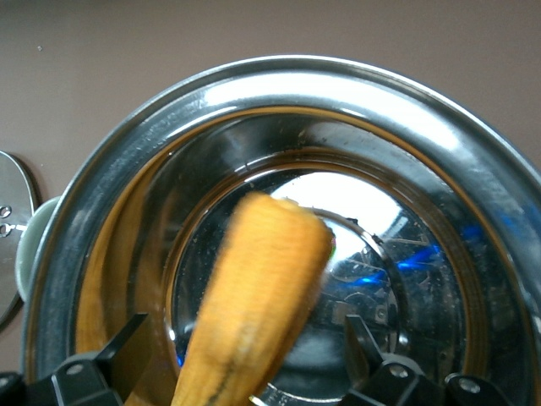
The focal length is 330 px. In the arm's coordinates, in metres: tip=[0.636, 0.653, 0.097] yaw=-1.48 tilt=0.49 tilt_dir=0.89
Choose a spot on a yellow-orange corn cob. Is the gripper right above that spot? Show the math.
Yellow-orange corn cob: pixel (262, 291)
Where the gripper would land: (251, 323)
Error right in the picture: about 0.012 m
Error up in the picture: about 0.017 m
Picture right, in the arm's axes = (cos(yaw), sin(yaw)) = (cos(-1.48), sin(-1.48)) = (0.091, -0.996)
Picture up, in the arm's axes = (-sin(yaw), cos(yaw)) = (0.996, 0.091)
Move = error right * picture right + error up * picture up = 0.012 * (0.091, -0.996) + 0.017 * (0.996, 0.091) = (0.018, -0.010) m
New position = tip + move = (0.636, 0.653) + (0.018, -0.010) = (0.654, 0.643) m
Length of the move = sqrt(0.018^2 + (-0.010)^2) = 0.021 m
Lined up (within 0.02 m)? 0.021 >= 0.02, so no
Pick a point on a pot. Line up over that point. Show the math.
Pot: pixel (427, 199)
Where the gripper would land: (251, 323)
Error right in the picture: about 0.088 m
Error up in the picture: about 0.059 m
Picture right, in the arm's axes = (cos(yaw), sin(yaw)) = (cos(-1.48), sin(-1.48)) = (0.091, -0.996)
Picture up, in the arm's axes = (-sin(yaw), cos(yaw)) = (0.996, 0.091)
Move = error right * picture right + error up * picture up = 0.088 * (0.091, -0.996) + 0.059 * (0.996, 0.091) = (0.067, -0.082) m
New position = tip + move = (0.636, 0.653) + (0.067, -0.082) = (0.703, 0.571) m
Length of the move = sqrt(0.067^2 + (-0.082)^2) = 0.106 m
Lined up before the move (within 0.02 m)? 0.106 >= 0.02, so no
